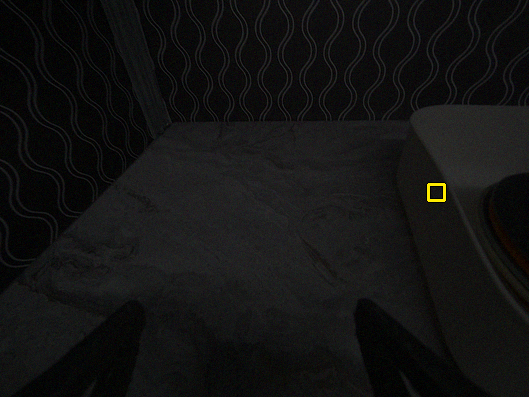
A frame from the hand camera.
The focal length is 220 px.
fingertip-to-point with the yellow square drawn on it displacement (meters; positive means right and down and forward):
(0.139, -0.011, 0.081)
